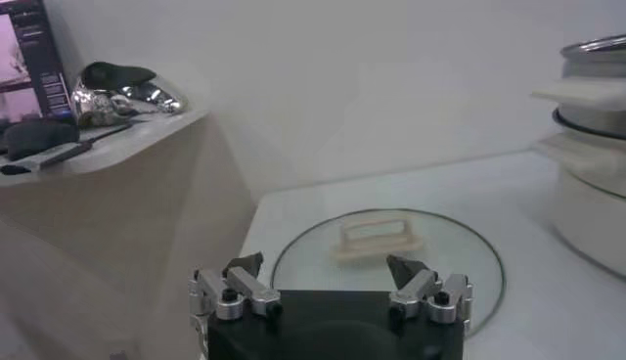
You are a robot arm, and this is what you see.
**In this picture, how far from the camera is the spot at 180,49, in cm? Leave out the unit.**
61.5

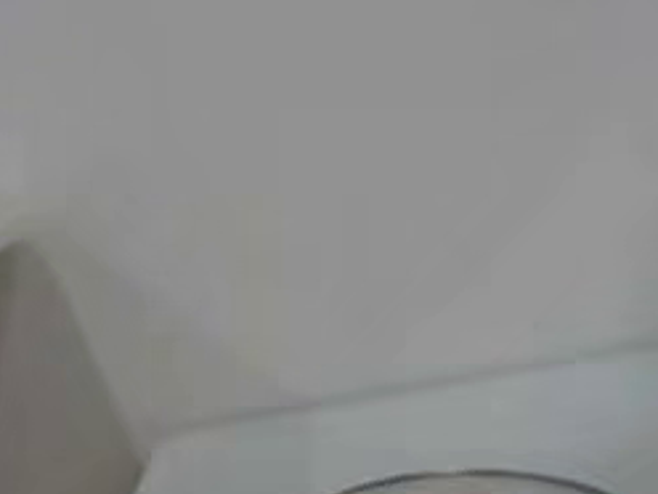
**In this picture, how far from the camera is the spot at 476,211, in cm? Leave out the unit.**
70.4

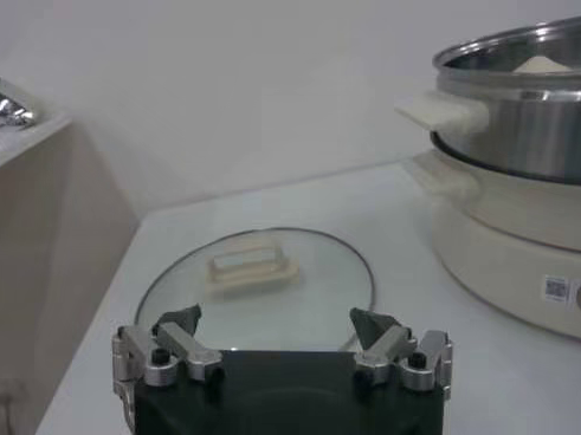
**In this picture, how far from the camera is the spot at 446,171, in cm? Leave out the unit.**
36.0

